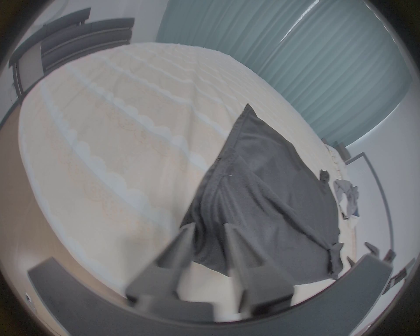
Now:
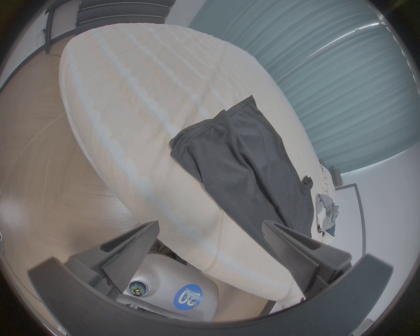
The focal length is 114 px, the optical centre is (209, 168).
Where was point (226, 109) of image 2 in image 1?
[226, 138]
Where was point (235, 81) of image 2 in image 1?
[222, 90]
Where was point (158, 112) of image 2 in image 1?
[130, 196]
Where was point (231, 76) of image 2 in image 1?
[215, 86]
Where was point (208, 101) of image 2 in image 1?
[198, 137]
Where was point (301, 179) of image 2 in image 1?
[319, 177]
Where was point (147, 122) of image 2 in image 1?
[120, 220]
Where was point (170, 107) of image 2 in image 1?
[145, 177]
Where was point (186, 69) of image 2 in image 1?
[155, 96]
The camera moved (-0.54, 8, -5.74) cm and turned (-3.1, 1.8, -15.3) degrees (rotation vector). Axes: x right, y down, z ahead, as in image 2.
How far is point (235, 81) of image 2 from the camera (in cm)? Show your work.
In image 1: (222, 90)
Lens distortion: too large to triangulate
Depth ≈ 31.5 cm
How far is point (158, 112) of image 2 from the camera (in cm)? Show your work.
In image 1: (130, 196)
Lens distortion: too large to triangulate
Depth ≈ 14.5 cm
